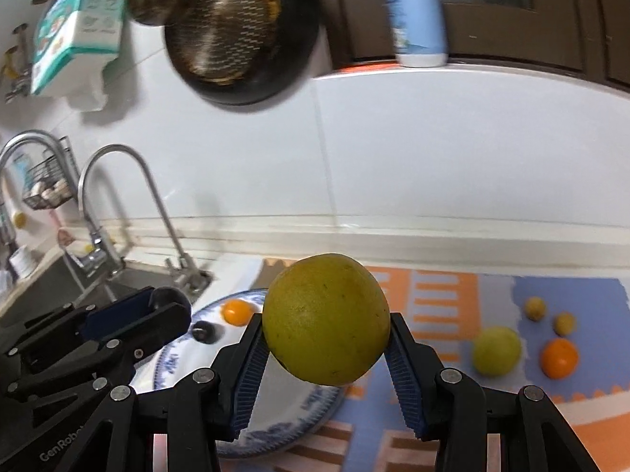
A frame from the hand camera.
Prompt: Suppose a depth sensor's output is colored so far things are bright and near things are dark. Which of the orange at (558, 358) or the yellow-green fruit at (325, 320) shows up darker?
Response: the yellow-green fruit

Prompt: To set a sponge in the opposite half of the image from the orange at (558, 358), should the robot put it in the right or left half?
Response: left

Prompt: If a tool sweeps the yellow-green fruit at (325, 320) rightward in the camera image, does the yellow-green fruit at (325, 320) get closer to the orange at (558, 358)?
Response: yes

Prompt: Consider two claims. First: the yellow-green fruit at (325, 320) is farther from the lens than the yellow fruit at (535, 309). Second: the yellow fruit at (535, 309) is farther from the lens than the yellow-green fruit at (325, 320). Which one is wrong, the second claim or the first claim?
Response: the first claim

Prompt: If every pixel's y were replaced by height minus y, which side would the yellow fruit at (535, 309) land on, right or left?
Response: right

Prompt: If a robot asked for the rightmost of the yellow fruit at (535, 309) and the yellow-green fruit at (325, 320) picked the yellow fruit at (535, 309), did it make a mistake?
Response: no

